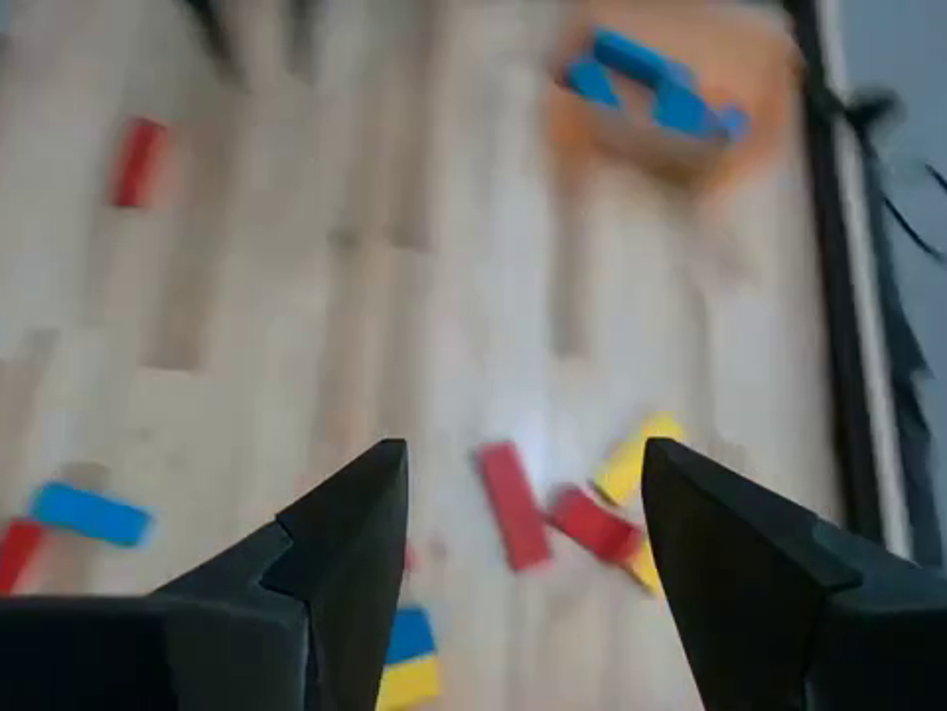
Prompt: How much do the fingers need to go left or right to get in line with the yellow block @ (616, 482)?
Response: Right 9.9 cm

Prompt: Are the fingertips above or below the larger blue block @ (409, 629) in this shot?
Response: Above

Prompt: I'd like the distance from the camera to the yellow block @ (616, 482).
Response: 45.9 cm

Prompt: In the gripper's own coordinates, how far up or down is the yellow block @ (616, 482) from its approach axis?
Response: Down 18.9 cm

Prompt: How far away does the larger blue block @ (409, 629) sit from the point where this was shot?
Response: 42.4 cm

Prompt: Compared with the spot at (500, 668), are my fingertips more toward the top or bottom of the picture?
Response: Top

